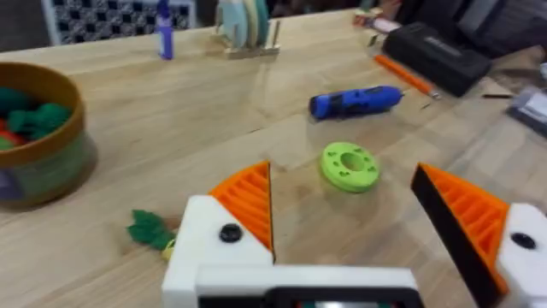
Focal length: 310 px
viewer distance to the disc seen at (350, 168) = 48.9 centimetres
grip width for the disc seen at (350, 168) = 8.7 centimetres
